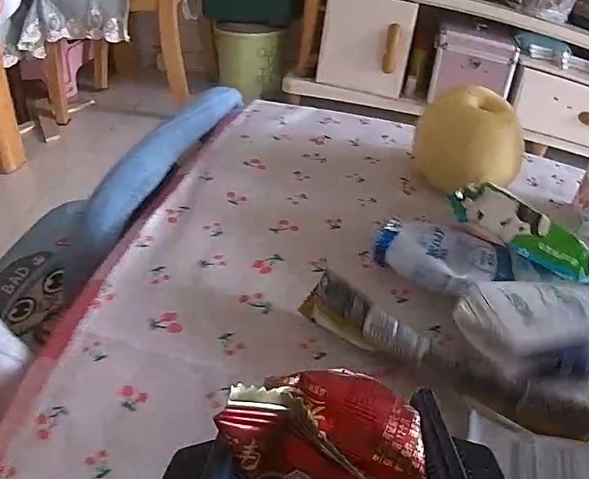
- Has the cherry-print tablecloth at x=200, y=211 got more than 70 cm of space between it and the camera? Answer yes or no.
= No
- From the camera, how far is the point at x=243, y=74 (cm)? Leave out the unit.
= 142.2
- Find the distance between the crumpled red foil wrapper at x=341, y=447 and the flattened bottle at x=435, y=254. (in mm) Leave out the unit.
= 170
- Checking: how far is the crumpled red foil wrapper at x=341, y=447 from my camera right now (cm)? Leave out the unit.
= 9.1
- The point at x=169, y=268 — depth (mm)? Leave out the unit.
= 260
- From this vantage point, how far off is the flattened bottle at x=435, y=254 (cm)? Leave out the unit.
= 24.5
